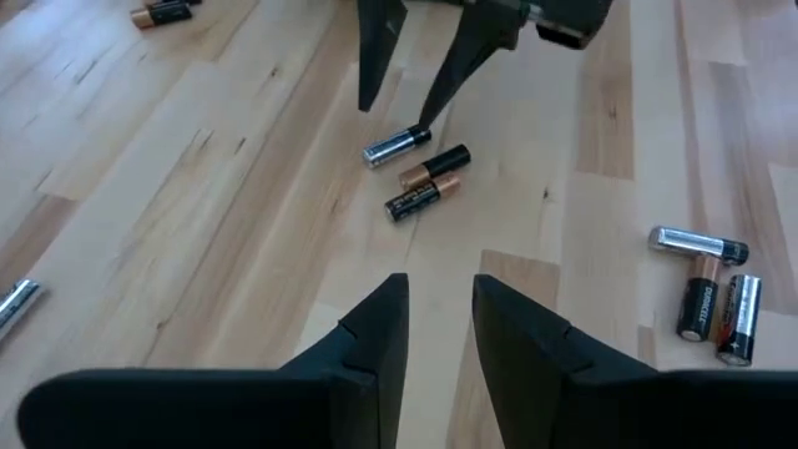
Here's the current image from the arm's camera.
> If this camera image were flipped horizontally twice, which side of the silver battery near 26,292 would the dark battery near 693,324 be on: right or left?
right
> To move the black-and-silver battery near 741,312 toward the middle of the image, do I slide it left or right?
left
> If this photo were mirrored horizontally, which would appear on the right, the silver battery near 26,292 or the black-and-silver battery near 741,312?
the silver battery
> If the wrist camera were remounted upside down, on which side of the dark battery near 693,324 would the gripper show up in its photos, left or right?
right
